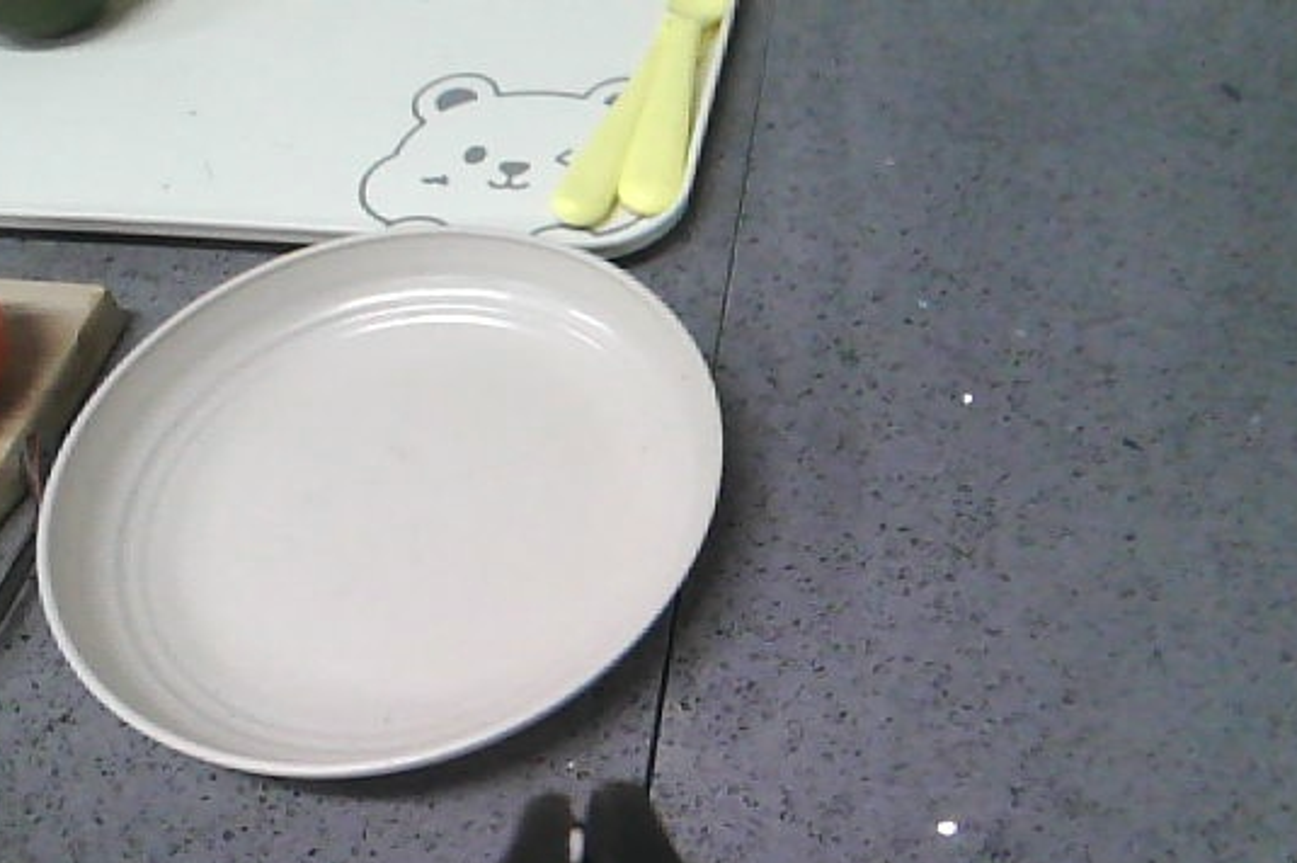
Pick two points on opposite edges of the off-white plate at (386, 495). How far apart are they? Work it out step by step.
True span ~ 18.9 cm
Edges: (39, 557), (721, 449)
Span in the image = sqrt((721 - 39)**2 + (557 - 449)**2) = 690 px
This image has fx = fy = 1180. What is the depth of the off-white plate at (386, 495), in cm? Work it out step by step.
Distance from the camera = focal length * true span / span in the image = 1180 * 18.9 / 690 = 32.3 cm
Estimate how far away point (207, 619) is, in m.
0.339
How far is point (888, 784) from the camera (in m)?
0.284
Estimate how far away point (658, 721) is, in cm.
30.6
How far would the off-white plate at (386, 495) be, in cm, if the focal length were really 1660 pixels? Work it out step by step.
Distance from the camera = focal length * true span / span in the image = 1660 * 18.9 / 690 = 45.5 cm
